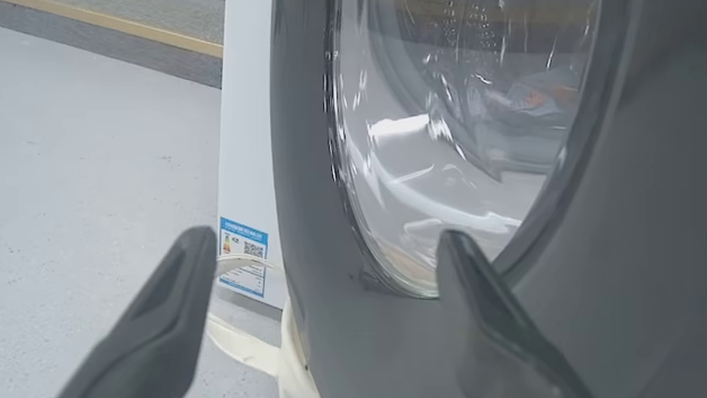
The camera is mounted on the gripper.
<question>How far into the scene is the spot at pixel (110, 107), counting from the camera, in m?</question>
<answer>1.179 m</answer>
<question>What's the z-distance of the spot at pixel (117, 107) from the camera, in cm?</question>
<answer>118.4 cm</answer>
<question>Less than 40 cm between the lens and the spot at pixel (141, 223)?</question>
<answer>no</answer>
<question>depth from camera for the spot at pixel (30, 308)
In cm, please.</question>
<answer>69.8 cm</answer>
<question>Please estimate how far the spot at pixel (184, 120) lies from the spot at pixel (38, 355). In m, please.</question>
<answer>0.643 m</answer>
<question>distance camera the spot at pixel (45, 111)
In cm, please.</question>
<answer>112.7 cm</answer>
